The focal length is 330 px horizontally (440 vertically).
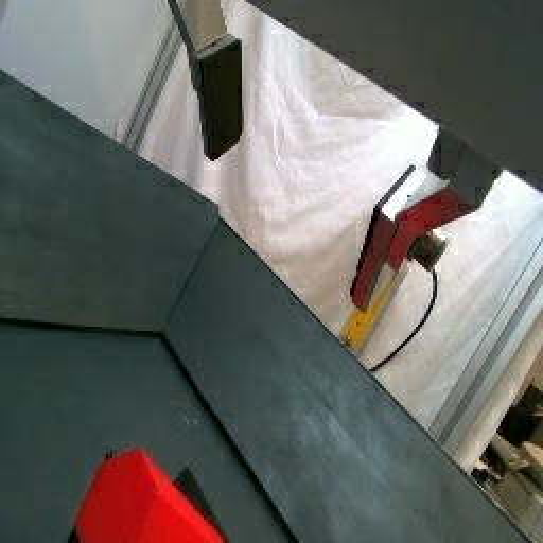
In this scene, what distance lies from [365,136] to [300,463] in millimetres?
470

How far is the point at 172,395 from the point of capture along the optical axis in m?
0.440

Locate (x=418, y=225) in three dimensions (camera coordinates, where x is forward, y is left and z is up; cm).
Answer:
(10.4, -4.8, 1.1)

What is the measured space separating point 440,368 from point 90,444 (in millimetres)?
496

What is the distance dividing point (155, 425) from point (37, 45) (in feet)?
2.510

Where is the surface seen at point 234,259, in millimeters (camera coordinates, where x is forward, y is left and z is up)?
(600, 55, 19)

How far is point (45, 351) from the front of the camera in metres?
0.357

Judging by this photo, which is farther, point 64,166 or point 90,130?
point 90,130

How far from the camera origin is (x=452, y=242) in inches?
21.31

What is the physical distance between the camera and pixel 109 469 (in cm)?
16.4

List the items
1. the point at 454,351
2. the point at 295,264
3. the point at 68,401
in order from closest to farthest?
the point at 68,401, the point at 454,351, the point at 295,264

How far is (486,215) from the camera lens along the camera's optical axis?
0.522 metres

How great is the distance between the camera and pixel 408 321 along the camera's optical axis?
0.560m

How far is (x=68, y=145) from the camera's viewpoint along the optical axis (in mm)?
417

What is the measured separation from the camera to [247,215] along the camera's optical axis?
28.32 inches

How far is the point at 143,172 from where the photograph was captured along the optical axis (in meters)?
0.515

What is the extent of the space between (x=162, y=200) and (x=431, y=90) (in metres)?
0.518

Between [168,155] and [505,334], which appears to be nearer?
[505,334]

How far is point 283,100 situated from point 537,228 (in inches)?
19.86

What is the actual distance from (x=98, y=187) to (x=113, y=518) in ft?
1.234

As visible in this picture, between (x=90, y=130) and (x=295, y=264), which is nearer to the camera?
(x=90, y=130)

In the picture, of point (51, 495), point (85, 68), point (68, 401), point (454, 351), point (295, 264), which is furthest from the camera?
point (85, 68)

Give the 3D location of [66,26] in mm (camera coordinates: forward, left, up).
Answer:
(790, 476, 446)
